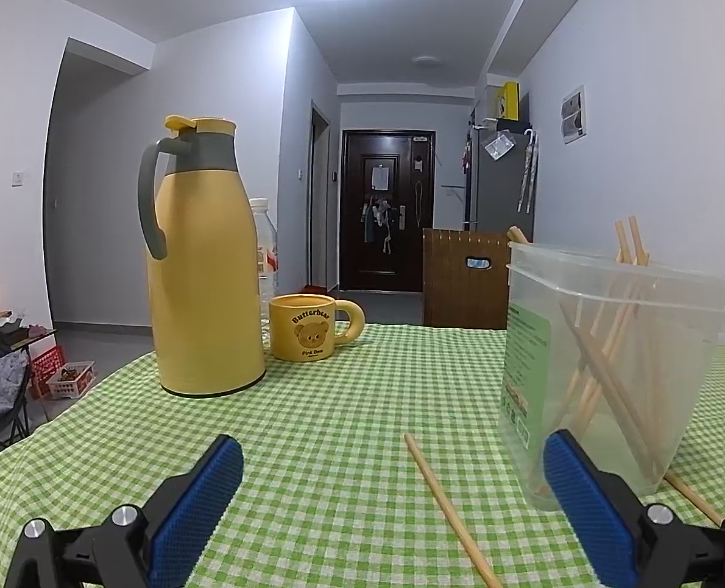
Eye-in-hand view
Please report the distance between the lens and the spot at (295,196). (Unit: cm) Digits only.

303.5

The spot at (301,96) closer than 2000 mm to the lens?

No

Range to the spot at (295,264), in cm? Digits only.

319.2

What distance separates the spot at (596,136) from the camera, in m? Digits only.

1.674

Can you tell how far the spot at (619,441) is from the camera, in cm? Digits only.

19.1

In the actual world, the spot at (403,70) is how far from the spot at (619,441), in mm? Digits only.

4423

